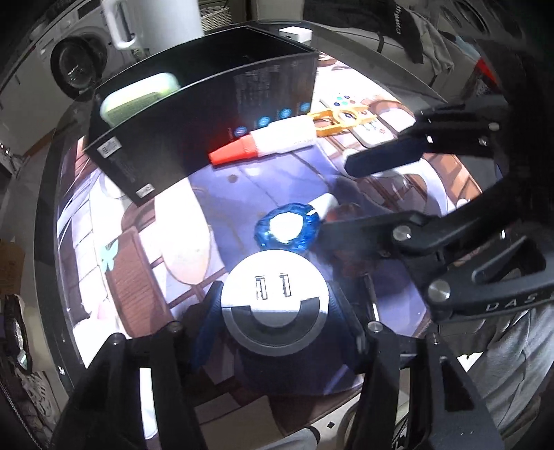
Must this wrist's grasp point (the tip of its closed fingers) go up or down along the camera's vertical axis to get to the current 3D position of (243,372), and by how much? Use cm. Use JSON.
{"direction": "down", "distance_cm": 5.1}

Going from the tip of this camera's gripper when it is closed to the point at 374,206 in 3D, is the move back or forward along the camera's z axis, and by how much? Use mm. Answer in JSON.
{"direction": "forward", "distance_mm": 19}

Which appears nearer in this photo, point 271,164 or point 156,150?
point 156,150

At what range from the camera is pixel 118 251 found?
0.132 m

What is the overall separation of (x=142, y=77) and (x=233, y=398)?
0.922ft

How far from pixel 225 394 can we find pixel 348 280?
0.108 m

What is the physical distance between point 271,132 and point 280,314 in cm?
12.8

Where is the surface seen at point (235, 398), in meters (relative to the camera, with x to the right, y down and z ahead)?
(-0.025, 0.104, 0.099)

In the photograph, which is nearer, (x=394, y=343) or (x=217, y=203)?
(x=394, y=343)

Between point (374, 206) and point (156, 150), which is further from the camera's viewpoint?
point (374, 206)

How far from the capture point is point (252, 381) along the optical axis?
0.343 ft

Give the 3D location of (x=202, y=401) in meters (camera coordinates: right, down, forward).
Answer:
(-0.047, 0.109, 0.097)

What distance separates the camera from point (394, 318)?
11.9cm

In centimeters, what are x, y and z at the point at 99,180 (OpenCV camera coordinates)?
(-17.9, -5.1, 15.7)

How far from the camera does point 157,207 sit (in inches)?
5.75

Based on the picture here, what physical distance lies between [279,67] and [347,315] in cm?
15.5

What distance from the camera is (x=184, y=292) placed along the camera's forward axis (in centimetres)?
12.4

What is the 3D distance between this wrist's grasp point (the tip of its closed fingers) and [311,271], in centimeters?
2.9

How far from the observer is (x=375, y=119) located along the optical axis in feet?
0.606

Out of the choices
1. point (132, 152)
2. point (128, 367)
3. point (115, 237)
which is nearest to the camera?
point (128, 367)

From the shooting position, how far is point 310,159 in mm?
164

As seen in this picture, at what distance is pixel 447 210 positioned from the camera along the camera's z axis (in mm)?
152

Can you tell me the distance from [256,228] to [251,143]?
0.067 meters

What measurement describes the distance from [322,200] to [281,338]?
0.089 meters

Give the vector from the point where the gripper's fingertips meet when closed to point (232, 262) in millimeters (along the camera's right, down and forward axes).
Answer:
(-27, -14, 2)

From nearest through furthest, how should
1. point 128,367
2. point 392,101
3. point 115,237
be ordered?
point 128,367 < point 115,237 < point 392,101

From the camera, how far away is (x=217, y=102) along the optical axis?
0.116 meters
